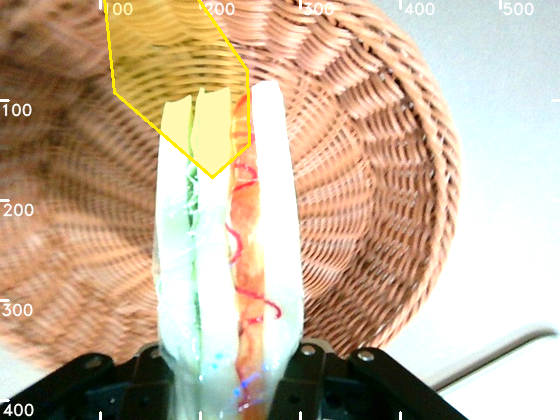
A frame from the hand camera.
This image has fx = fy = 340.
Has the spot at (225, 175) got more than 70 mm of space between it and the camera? Yes
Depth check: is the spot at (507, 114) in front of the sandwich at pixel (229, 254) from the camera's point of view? No
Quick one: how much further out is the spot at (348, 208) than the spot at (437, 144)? Roughly 58 mm
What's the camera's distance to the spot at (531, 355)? Roughly 369 mm
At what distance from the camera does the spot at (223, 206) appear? Roughly 116 mm
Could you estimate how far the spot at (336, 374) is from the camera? Roughly 107 mm
